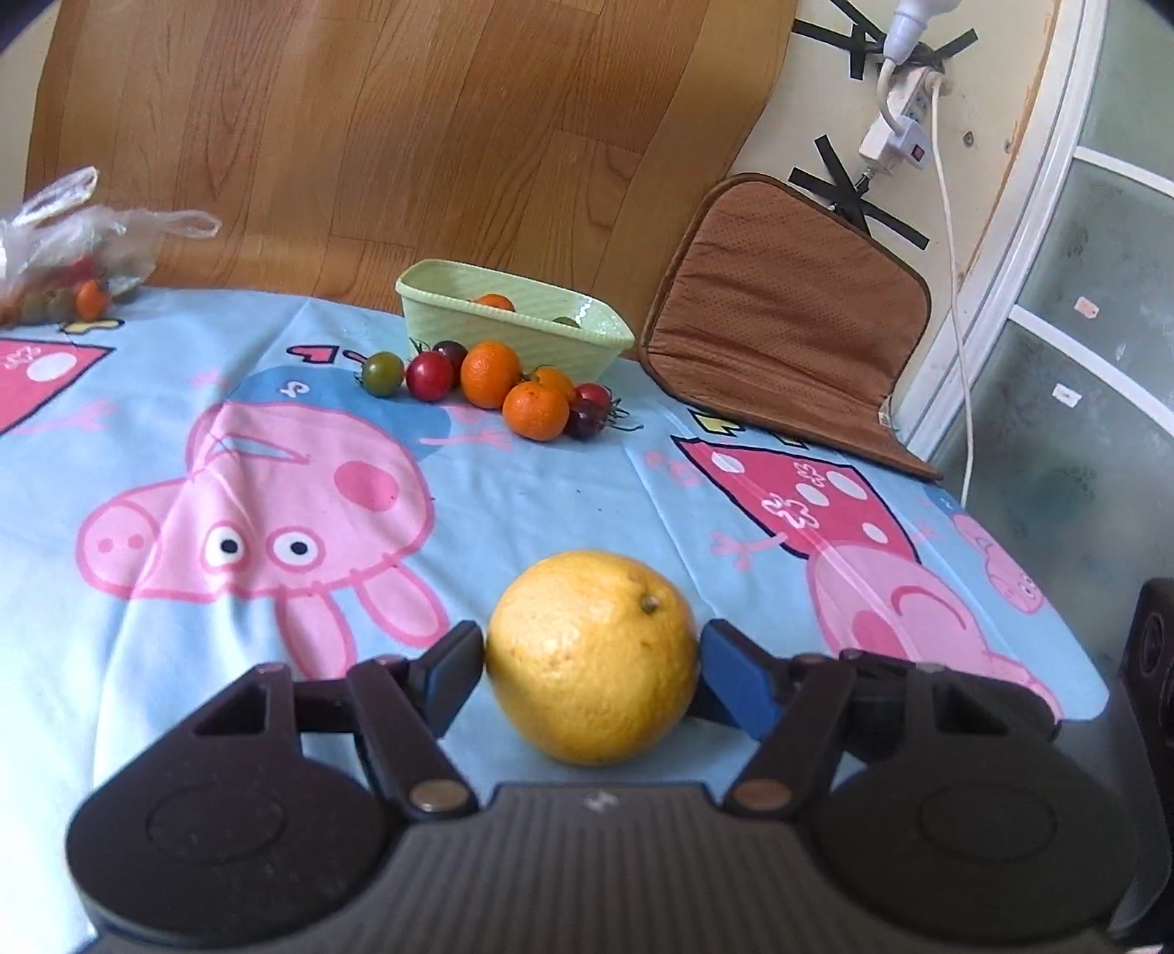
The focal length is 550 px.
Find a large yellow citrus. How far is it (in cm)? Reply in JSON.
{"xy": [593, 641], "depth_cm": 13.3}
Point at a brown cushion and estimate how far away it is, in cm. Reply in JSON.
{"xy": [784, 323], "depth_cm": 57.0}
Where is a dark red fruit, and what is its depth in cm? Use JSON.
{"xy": [430, 376], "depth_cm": 30.2}
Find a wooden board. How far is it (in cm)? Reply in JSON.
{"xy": [552, 140], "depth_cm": 40.9}
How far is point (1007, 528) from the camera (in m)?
0.57
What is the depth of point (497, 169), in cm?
42.0
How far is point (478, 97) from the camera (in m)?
0.36
